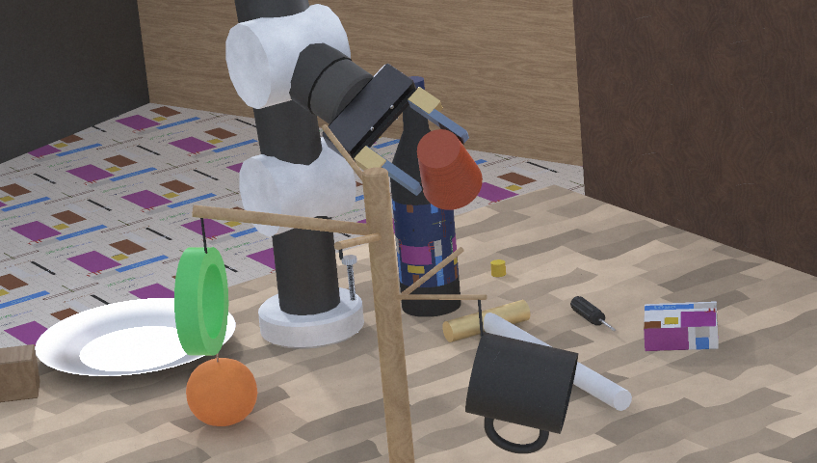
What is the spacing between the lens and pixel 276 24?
2659 millimetres

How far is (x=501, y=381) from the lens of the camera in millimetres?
2310

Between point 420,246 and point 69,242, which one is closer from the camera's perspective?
point 420,246

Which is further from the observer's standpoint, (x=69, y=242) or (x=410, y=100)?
(x=69, y=242)

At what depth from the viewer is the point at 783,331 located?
281.4 cm

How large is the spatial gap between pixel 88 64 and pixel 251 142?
1.903ft

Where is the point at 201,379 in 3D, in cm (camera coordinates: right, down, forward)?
(-23.5, 16.8, 265.8)

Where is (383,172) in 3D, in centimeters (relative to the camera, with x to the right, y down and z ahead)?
(-2.4, -5.9, 233.0)

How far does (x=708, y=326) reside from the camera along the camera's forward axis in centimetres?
277.1

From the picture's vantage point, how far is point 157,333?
9.744 ft

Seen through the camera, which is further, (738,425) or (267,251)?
(267,251)

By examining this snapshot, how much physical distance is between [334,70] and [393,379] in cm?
41.3

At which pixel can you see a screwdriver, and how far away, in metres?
(589, 312), 2.882 metres

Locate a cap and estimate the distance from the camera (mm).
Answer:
[498, 268], 3061 mm

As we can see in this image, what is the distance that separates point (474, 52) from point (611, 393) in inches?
138.19

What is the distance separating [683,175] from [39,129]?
3587 millimetres

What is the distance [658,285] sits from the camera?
2988 millimetres

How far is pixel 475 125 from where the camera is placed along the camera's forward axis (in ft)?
20.209

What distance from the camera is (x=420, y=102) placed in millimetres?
2624
